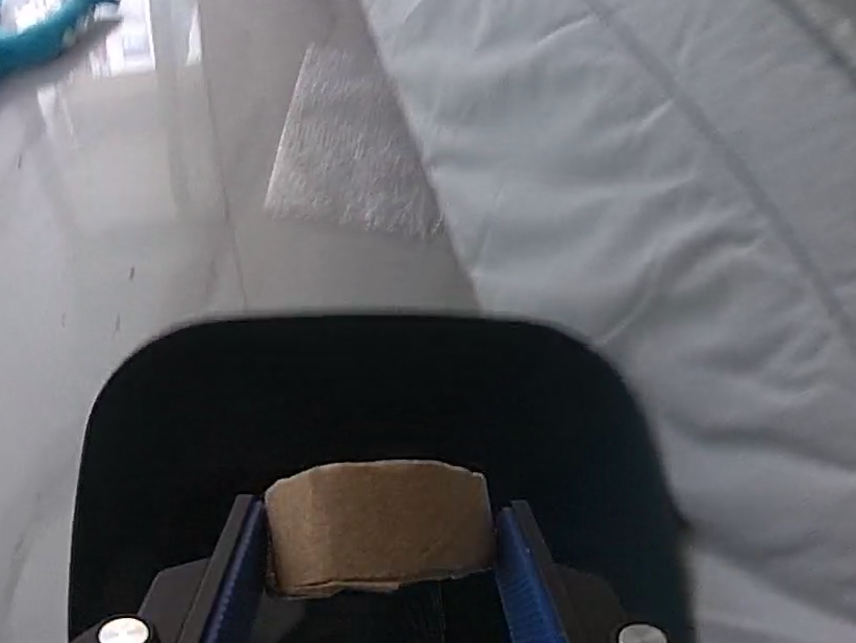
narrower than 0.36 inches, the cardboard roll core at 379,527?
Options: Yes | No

No

